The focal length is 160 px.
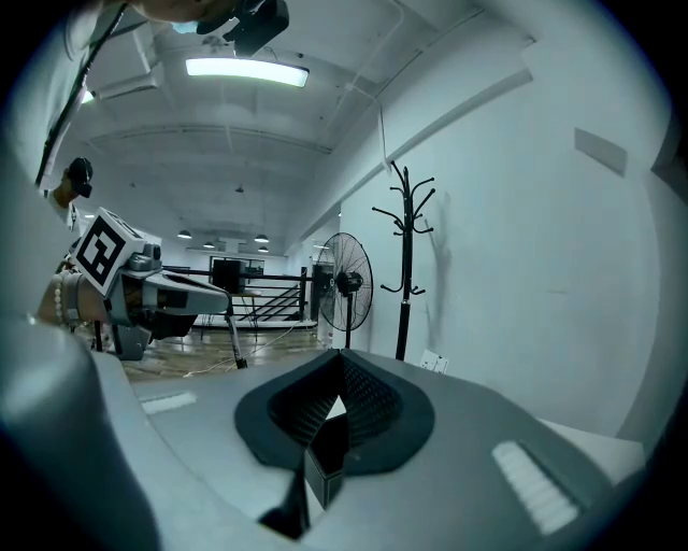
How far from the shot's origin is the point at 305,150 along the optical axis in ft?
7.807

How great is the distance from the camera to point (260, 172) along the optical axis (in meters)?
2.939

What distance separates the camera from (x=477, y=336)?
1.922ft

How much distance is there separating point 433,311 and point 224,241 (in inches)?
213.25

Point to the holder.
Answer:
(323, 467)

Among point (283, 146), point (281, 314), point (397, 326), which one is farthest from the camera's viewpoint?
point (281, 314)

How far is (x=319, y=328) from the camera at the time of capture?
2.804m

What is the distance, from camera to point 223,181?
2997 millimetres

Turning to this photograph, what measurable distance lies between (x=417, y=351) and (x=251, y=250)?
4.969 meters

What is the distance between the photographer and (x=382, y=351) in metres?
1.184

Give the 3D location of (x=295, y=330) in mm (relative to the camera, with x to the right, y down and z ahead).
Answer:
(-856, 1097, 2936)

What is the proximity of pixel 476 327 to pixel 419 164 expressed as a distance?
1058 mm

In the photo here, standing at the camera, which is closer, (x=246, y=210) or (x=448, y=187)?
(x=448, y=187)

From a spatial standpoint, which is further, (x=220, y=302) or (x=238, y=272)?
(x=238, y=272)

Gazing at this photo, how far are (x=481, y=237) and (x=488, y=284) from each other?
22.2cm

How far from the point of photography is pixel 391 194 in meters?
1.192

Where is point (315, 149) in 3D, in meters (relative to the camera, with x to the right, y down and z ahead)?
(-0.403, -2.053, 2.281)

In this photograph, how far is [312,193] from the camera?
10.371 ft
